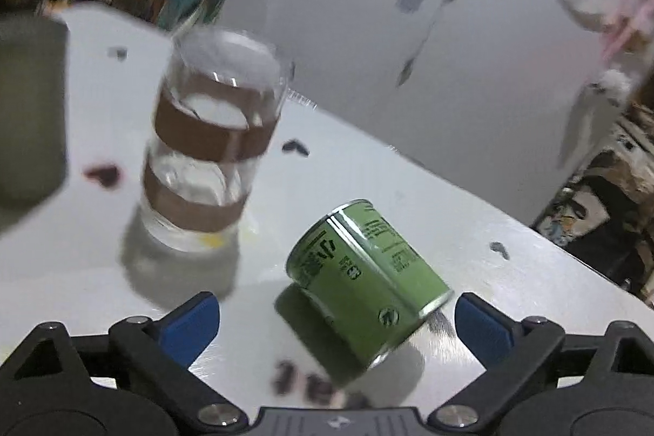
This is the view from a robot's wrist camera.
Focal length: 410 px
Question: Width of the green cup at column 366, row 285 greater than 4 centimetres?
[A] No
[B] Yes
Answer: B

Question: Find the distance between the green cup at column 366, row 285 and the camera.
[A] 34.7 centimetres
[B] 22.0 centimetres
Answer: B

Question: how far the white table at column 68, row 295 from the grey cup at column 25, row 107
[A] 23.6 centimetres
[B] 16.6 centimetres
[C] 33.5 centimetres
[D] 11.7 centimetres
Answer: D

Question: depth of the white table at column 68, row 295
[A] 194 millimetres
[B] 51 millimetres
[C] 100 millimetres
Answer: A

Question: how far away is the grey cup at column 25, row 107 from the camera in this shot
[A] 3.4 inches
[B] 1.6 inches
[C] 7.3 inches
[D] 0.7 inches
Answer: C

